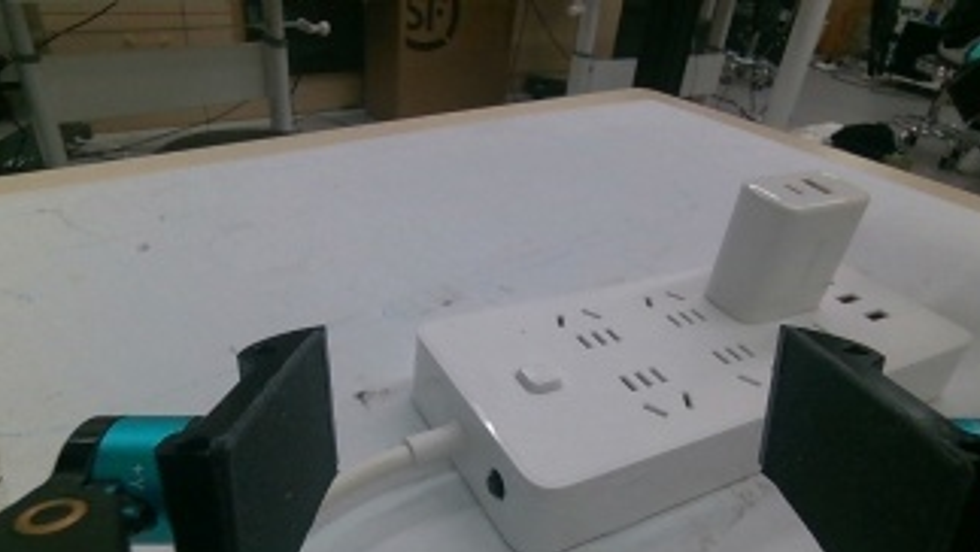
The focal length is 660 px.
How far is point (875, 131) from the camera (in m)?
2.634
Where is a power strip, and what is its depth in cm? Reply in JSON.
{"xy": [602, 386], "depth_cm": 21.3}
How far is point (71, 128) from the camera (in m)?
2.148
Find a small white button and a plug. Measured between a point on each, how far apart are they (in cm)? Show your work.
Small white button: at (538, 377), depth ≈ 20.8 cm
Plug: at (796, 210), depth ≈ 22.9 cm
Gap across the image ≈ 10.8 cm
Depth gap = 22.9 − 20.8 = 2.1 cm
Total distance = √(gap across the image² + depth gap²) = √(10.8² + 2.1²) = 11.0 cm
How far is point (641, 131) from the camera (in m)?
0.565
